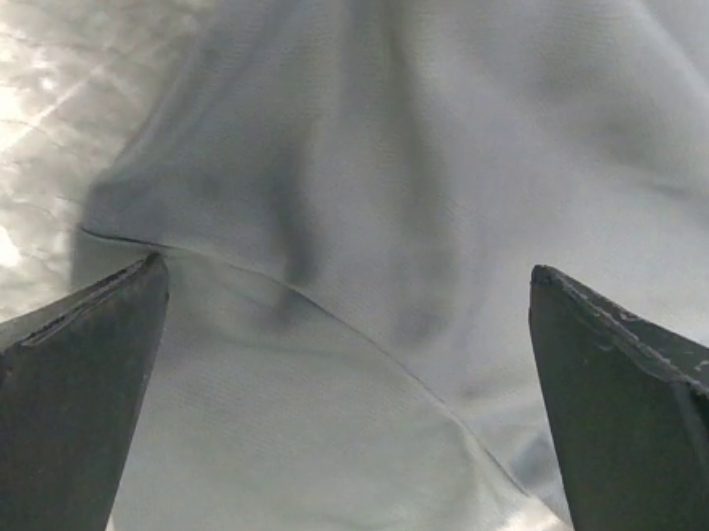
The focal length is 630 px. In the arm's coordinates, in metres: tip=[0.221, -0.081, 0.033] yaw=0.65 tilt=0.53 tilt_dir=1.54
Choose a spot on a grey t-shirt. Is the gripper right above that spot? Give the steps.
Grey t-shirt: pixel (457, 83)
Going straight down, the gripper lands at: (318, 227)
Offset right in the picture ≈ 0.037 m
Offset up in the picture ≈ 0.037 m
Picture right, in the arm's axes = (cos(yaw), sin(yaw)) = (cos(0.65), sin(0.65)) = (0.796, 0.605)
Picture up, in the arm's axes = (-sin(yaw), cos(yaw)) = (-0.605, 0.796)
Move = offset right · picture right + offset up · picture up = 0.037 · (0.796, 0.605) + 0.037 · (-0.605, 0.796) = (0.007, 0.052) m
Target = tip + move = (0.221, -0.081) + (0.007, 0.052) = (0.228, -0.029) m
Length of the move = √(0.007² + 0.052²) = 0.052 m
Lined up (within 0.02 m)? 0.052 ≥ 0.02, so no
